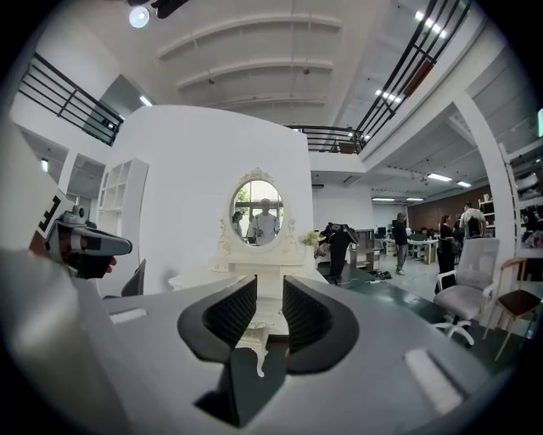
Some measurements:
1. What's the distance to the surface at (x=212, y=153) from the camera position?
1192 mm
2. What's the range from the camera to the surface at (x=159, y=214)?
1081 mm
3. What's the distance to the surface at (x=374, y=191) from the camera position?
3855 mm
